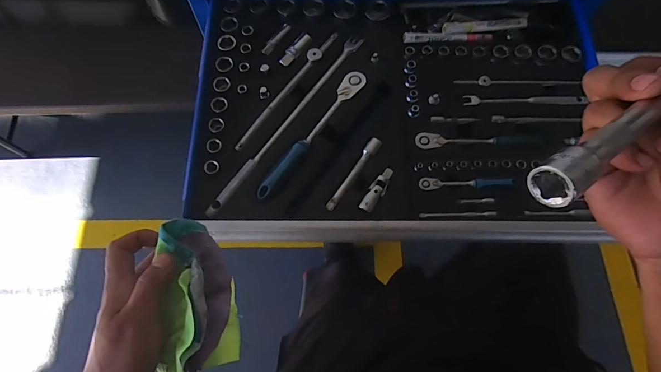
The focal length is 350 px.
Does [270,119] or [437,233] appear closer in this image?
[437,233]

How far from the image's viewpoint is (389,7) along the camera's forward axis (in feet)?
1.83

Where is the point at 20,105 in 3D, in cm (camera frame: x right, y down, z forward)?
(-114.1, -29.8, 127.6)

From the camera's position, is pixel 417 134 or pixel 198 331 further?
pixel 417 134

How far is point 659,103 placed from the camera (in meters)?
0.22

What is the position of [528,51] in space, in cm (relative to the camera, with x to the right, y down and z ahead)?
(30.3, -20.6, 54.6)

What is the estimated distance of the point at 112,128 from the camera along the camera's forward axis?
1467 millimetres

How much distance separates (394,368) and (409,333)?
43 millimetres

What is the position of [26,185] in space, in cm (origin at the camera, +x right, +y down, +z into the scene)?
(-121.6, -0.2, 138.5)

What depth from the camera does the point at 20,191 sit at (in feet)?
4.57

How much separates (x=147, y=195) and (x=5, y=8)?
2.687 ft

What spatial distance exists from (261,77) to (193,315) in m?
0.35

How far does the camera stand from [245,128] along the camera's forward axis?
49.6 cm

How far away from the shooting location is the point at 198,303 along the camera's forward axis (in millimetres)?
305

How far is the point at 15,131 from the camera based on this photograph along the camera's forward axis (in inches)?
51.99

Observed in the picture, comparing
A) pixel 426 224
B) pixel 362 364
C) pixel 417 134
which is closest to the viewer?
pixel 362 364

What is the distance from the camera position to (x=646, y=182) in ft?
0.79

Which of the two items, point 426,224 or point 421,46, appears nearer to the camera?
point 426,224

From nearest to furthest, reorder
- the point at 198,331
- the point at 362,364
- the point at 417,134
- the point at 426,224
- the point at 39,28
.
the point at 198,331 → the point at 362,364 → the point at 426,224 → the point at 417,134 → the point at 39,28

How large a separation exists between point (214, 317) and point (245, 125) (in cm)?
27.5

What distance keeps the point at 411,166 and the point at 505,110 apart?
172 mm

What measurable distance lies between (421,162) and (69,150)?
4.741 feet

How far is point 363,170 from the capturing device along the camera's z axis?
494 mm
